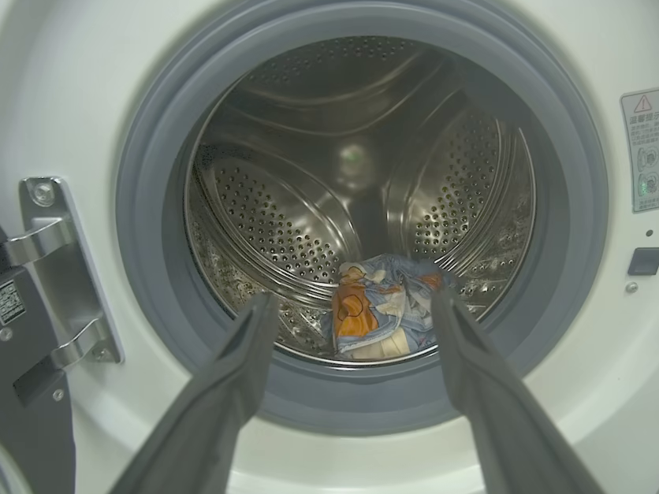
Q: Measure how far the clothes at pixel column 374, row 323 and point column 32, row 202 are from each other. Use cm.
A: Roughly 32.0 cm in a straight line.
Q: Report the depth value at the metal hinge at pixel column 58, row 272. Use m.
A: Close to 0.240 m.
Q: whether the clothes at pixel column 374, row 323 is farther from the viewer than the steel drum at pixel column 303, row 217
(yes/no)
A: No.
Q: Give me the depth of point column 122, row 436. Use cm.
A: Its depth is about 30.4 cm.
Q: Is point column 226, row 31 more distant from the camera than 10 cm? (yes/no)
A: Yes.
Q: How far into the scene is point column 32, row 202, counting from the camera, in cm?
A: It's 23.0 cm away.
